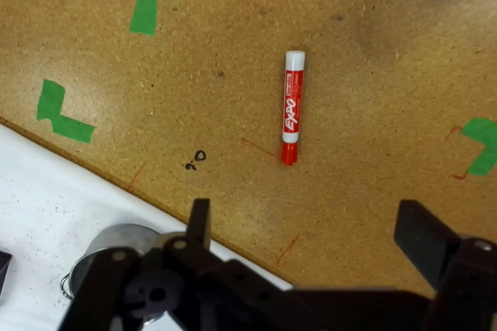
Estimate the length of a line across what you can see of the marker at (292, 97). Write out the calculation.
Actual span ~ 12.2 cm
Endpoints: (290, 165), (295, 50)
Span in the image = sqrt((295 - 290)**2 + (165 - 50)**2) = 115 px
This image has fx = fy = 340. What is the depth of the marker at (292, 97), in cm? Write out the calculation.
Depth = focal length * actual span / span in the image = 340 * 12.2 / 115 = 36.1 cm
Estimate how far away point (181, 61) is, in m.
0.34
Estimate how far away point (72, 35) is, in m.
0.33
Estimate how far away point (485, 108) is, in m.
0.39
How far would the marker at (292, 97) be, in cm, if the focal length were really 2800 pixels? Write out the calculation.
Depth = focal length * actual span / span in the image = 2800 * 12.2 / 115 = 297.0 cm
